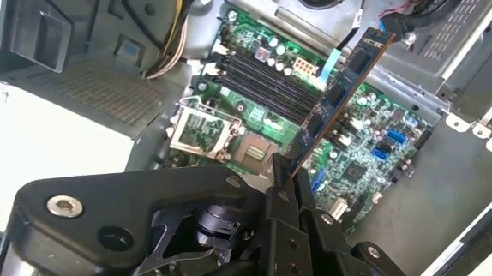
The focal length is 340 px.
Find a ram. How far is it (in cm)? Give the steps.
Pixel: (344, 84)
Endpoints: (289, 158), (382, 32)
Apparent size = √((382 - 289)² + (158 - 32)²) = 157 px
Actual size ≈ 6.5 cm
Distance = focal length · actual size / apparent size = 340 · 6.5 / 157 = 14.1 cm
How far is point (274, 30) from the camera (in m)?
0.324
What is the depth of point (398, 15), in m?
0.276
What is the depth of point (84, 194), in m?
0.075
